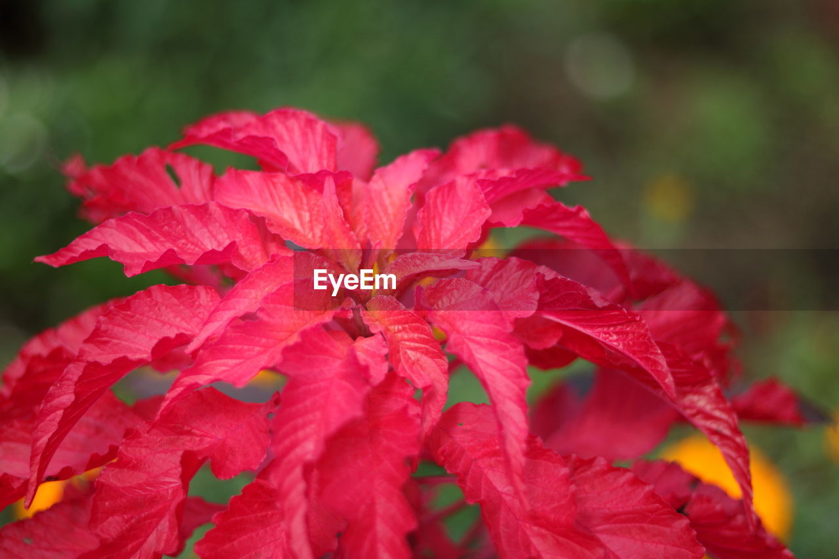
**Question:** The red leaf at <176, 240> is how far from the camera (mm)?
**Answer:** Depth: 364 millimetres.

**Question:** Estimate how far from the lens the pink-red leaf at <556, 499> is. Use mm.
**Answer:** Close to 337 millimetres.

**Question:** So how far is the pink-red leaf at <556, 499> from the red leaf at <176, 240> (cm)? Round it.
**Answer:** Approximately 16 centimetres.

